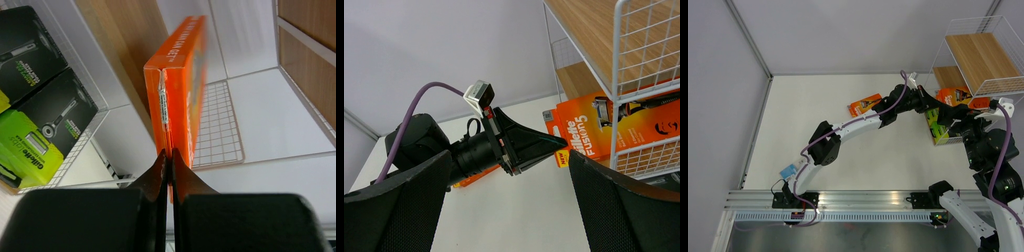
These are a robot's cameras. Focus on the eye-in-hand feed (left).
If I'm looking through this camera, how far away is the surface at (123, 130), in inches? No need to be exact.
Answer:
19 inches
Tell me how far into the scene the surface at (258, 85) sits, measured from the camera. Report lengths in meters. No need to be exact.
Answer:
0.36 meters
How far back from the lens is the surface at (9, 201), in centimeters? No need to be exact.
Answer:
29 centimeters
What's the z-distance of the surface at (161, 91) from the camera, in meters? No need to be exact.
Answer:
0.11 meters
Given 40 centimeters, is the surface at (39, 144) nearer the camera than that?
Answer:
yes
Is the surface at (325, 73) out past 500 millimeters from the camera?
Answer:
no
